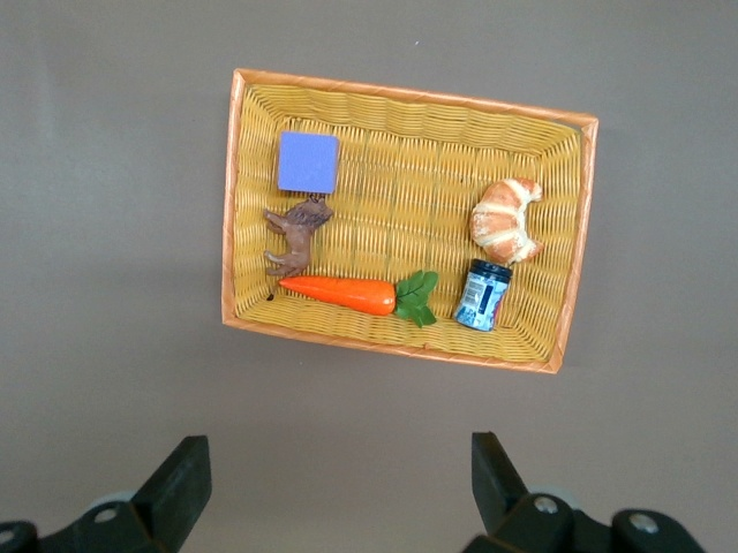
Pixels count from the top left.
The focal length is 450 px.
**Question:** Which way should I slide the crop box to centre the croissant, right or left?
(A) right (B) left
**Answer:** (A) right

**Question:** Where should a robot be, left or right of the croissant, to pull it away from the side edge of the picture it's nearest?
(A) left (B) right
**Answer:** (A) left

